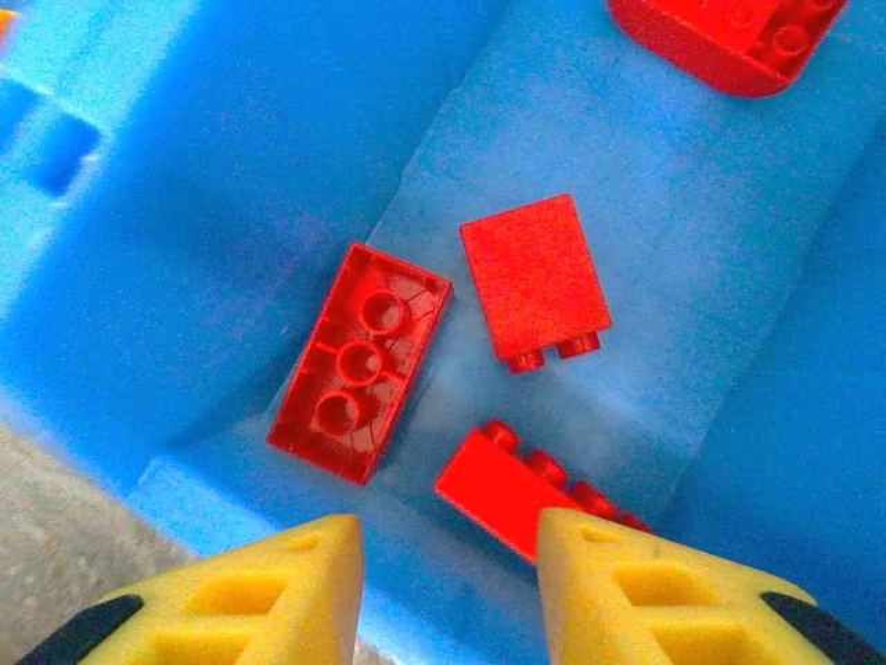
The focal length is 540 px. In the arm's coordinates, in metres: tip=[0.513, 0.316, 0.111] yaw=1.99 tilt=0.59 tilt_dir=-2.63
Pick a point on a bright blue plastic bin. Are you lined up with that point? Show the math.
Bright blue plastic bin: pixel (208, 166)
Going straight down, the gripper lands at: (462, 495)
Offset right in the image ≈ -0.039 m
Offset up in the image ≈ 0.065 m
Image right, in the arm's axes = (cos(yaw), sin(yaw)) = (cos(1.99), sin(1.99)) = (-0.407, 0.913)
Image up, in the arm's axes = (-sin(yaw), cos(yaw)) = (-0.913, -0.407)
Move = offset right × image right + offset up × image up = -0.039 × (-0.407, 0.913) + 0.065 × (-0.913, -0.407) = (-0.043, -0.062) m
Goal = tip + move = (0.513, 0.316) + (-0.043, -0.062) = (0.470, 0.254) m
Distance to move = √((-0.043)² + (-0.062)²) = 0.075 m
Lined up (within 0.02 m)? 0.075 ≥ 0.02, so no
